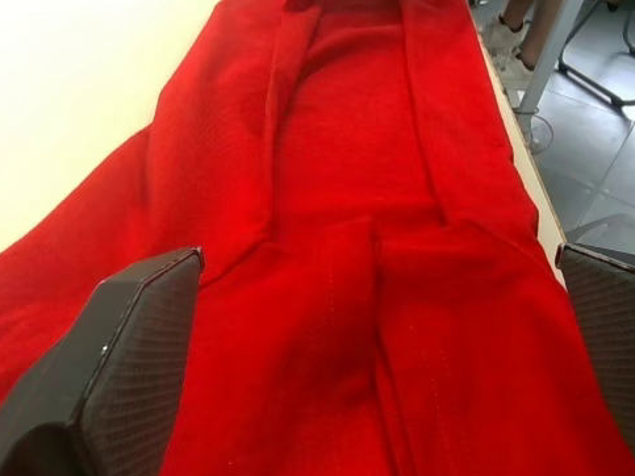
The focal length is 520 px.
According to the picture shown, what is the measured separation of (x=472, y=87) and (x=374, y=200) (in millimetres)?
100

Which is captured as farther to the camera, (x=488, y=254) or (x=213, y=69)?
(x=213, y=69)

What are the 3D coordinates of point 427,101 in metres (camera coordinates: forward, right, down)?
(0.262, 0.056, -0.069)

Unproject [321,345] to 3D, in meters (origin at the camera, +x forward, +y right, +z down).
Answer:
(0.170, 0.001, 0.034)

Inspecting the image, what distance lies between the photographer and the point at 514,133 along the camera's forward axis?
0.839 ft

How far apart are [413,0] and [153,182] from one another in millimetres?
214

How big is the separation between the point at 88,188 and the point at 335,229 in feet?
0.341

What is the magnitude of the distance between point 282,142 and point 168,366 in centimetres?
17.3

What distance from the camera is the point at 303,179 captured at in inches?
8.98

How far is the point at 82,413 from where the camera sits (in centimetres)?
5.7

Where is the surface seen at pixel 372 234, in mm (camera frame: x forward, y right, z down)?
(202, 21, -1)

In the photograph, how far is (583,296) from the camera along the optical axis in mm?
93

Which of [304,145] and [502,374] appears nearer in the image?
[502,374]

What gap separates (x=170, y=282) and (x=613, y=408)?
73 millimetres

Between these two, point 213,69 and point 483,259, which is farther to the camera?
point 213,69

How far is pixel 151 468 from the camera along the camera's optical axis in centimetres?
7.4

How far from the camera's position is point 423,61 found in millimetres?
287

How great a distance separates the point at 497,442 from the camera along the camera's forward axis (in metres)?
0.157

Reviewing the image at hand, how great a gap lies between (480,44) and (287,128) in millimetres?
136

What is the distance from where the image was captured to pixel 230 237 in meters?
0.202

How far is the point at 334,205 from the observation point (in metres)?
0.218
